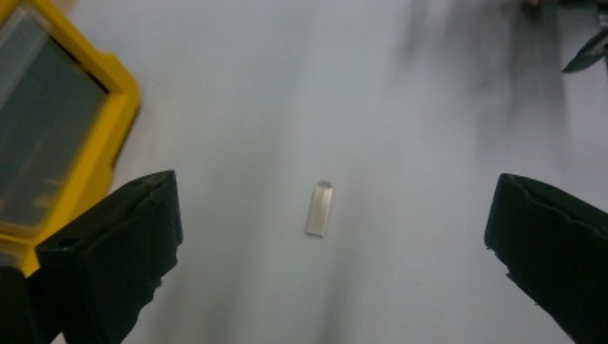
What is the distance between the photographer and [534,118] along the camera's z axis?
0.747 ft

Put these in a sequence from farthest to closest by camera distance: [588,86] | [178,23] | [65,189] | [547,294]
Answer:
1. [178,23]
2. [588,86]
3. [65,189]
4. [547,294]

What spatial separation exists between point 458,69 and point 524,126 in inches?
2.61

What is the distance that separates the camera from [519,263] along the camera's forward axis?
79mm

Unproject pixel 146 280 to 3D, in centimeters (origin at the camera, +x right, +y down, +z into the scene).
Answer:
(-3.7, 2.5, 7.2)

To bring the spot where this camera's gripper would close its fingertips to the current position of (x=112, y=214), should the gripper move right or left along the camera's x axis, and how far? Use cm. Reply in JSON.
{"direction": "left", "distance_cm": 5.1}

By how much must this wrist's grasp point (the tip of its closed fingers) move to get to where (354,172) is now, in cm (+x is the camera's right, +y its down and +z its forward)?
(2.7, -0.7, 11.0)

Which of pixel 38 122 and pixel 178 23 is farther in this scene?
pixel 178 23

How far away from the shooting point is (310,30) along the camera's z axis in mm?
281

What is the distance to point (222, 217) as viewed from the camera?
0.720 feet

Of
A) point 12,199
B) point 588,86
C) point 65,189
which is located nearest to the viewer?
point 12,199

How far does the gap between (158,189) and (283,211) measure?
0.143 meters

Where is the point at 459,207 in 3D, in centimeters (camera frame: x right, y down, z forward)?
(10.4, 2.3, 20.7)

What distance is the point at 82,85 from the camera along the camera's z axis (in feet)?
0.698

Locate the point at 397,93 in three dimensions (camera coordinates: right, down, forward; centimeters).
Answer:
(7.4, -6.2, 24.7)

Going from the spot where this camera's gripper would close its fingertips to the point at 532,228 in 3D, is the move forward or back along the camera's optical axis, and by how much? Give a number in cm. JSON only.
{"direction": "back", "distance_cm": 3.9}

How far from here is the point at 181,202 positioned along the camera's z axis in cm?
22.6

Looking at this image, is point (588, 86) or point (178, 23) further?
point (178, 23)

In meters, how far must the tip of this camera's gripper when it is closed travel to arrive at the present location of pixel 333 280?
0.103

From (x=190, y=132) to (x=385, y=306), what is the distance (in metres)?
0.191

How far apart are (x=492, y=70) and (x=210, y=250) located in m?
0.255

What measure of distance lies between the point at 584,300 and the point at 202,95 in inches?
10.32

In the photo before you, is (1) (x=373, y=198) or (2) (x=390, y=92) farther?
(2) (x=390, y=92)

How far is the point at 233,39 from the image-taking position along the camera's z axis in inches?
11.24

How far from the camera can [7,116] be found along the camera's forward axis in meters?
0.171

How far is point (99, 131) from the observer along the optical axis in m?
0.226
